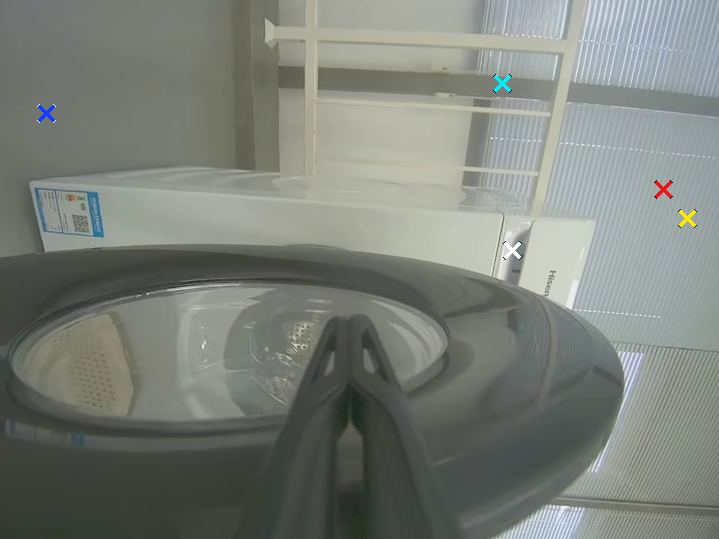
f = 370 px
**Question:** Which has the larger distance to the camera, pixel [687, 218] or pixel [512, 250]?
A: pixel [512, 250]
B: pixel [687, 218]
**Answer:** B: pixel [687, 218]

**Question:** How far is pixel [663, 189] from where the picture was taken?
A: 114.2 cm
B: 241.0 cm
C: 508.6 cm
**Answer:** A: 114.2 cm

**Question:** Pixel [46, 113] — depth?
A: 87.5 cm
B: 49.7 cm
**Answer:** B: 49.7 cm

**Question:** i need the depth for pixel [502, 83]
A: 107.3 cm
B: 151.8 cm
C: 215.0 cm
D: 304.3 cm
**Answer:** A: 107.3 cm

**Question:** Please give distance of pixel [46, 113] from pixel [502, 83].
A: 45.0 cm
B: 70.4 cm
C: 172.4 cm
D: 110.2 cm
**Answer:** D: 110.2 cm

